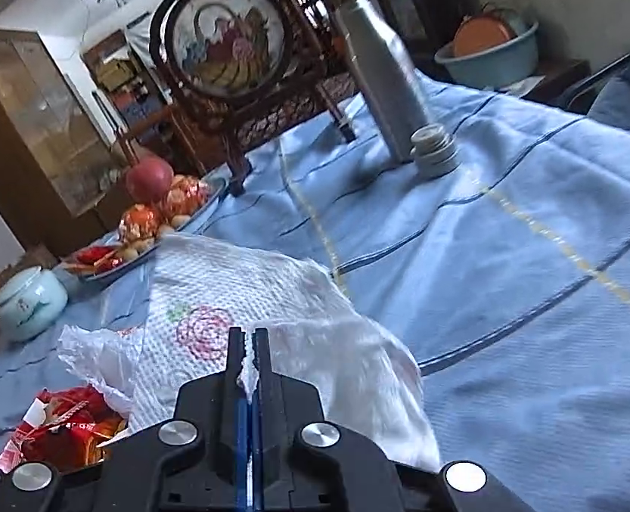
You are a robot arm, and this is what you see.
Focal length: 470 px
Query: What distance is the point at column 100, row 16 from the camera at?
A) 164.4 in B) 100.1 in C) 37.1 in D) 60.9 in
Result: A
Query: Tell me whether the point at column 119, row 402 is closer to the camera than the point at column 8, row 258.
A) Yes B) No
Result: A
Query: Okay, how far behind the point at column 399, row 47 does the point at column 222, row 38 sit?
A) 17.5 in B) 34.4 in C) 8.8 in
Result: C
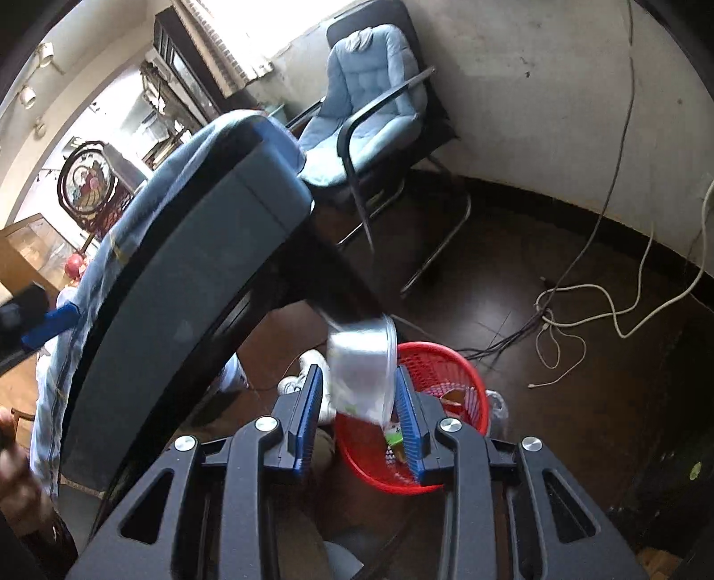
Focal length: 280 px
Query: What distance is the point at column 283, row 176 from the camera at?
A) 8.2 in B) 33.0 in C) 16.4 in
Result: A
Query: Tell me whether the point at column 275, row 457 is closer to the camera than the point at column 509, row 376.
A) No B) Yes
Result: B
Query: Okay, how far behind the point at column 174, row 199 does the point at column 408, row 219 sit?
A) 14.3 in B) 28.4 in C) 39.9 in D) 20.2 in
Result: C
